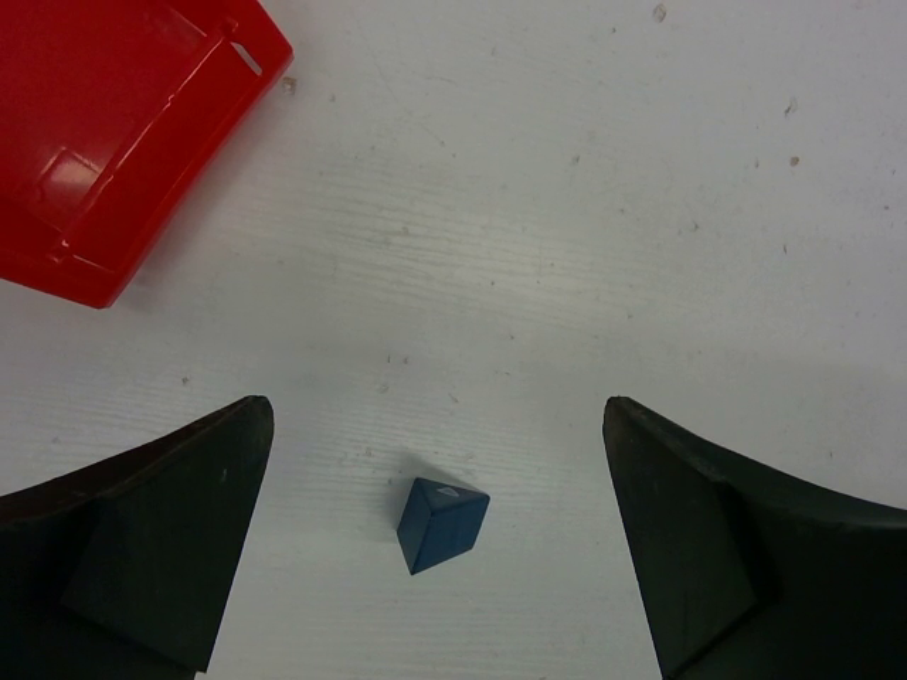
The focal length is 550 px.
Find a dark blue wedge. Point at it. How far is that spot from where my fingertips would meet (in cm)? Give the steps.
Where the fingertips would meet: pixel (431, 435), depth ≈ 14.8 cm
Dark blue wedge: pixel (441, 523), depth ≈ 23.6 cm
Ahead = object depth - fingertip depth = 23.6 - 14.8 = 8.8 cm
Right of the fingertips ≈ -0.1 cm
Down from the fingertips ≈ 5.2 cm
Total distance = √(ahead² + right² + down²) = √(8.8² + (-0.1)² + 5.2²) = 10.2 cm
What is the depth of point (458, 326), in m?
0.26
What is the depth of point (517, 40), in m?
0.25
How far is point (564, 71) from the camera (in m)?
0.26
